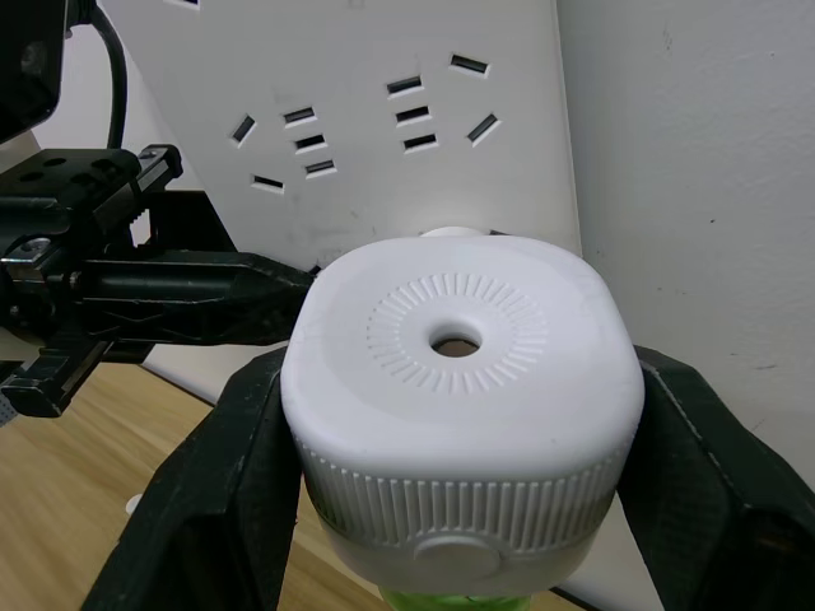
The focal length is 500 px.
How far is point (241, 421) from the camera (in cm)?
7.0
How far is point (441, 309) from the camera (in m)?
0.09
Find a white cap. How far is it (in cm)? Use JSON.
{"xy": [462, 476], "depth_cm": 6.5}
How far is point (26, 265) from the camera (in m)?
0.12
